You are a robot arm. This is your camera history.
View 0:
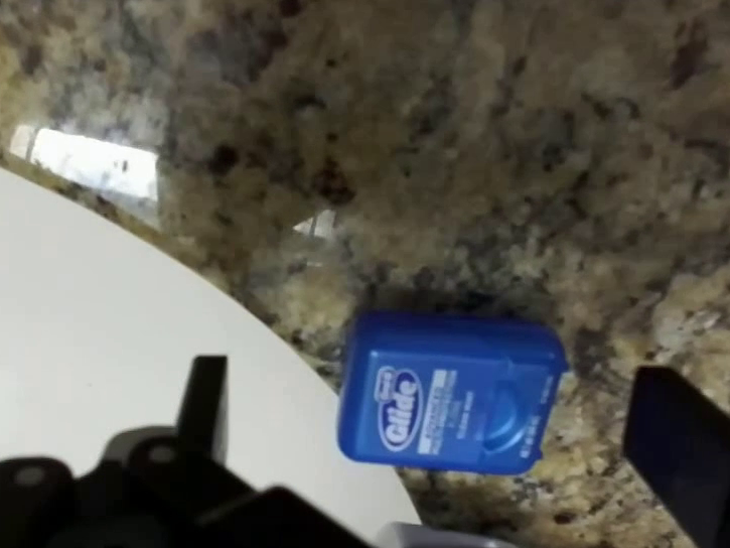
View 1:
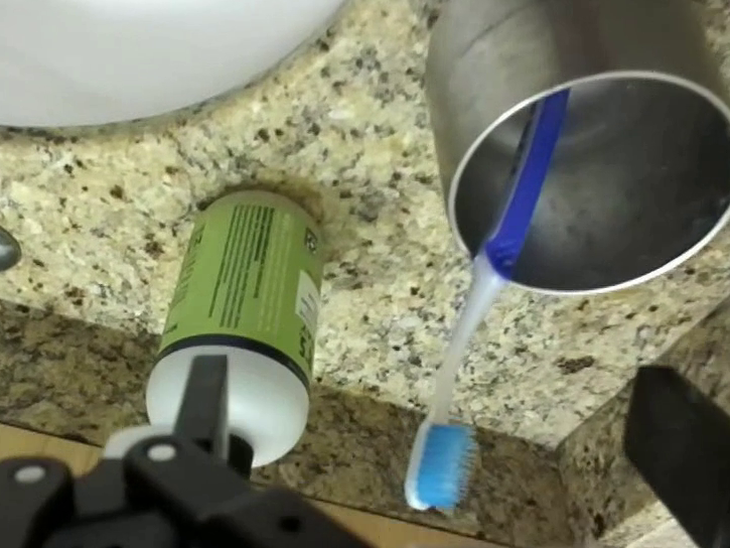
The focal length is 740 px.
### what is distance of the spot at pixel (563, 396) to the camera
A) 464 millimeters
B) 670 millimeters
A

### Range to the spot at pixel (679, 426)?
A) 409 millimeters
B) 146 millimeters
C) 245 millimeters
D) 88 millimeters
B

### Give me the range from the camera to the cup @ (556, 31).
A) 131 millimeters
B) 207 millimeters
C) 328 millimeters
B

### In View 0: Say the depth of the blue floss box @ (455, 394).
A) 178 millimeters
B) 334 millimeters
A

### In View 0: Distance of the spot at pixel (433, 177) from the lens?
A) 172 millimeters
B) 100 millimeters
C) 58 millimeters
A

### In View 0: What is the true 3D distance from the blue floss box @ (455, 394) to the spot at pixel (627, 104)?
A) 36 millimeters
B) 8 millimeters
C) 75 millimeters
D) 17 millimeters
C

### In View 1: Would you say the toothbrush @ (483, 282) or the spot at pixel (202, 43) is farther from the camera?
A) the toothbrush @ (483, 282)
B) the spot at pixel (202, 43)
B

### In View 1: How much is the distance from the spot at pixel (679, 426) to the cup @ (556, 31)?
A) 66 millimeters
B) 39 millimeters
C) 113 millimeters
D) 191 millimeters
C

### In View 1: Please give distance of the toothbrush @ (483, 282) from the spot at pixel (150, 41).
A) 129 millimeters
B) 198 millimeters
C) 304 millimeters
B

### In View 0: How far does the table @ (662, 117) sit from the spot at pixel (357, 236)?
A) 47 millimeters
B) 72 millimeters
B

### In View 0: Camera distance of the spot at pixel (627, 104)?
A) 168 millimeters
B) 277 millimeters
A

